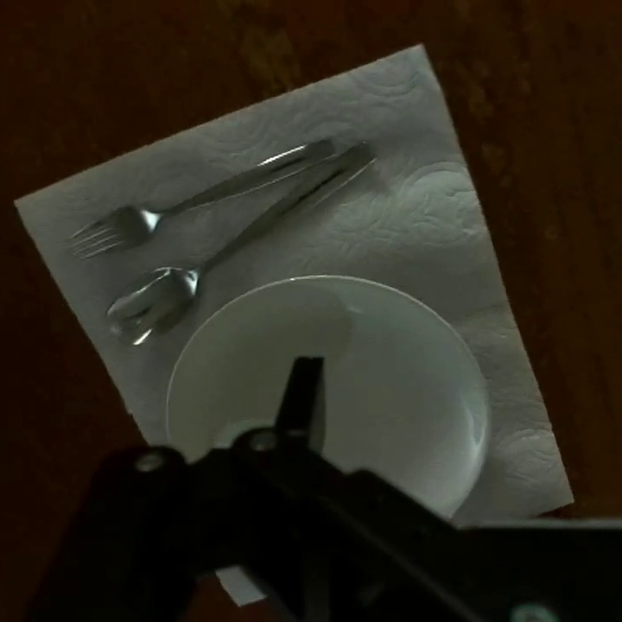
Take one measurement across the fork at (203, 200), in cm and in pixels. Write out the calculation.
Physical size ~ 18.1 cm
Endpoints: (68, 247), (332, 156)
Apparent size = sqrt((332 - 68)**2 + (247 - 156)**2) = 279 px
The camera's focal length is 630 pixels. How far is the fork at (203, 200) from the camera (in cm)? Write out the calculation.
Depth = focal length * physical size / apparent size = 630 * 18.1 / 279 = 40.9 cm
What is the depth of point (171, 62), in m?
0.378
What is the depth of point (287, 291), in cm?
40.1
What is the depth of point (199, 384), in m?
0.423
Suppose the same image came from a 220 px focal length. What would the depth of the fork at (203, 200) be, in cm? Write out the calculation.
Depth = focal length * physical size / apparent size = 220 * 18.1 / 279 = 14.3 cm
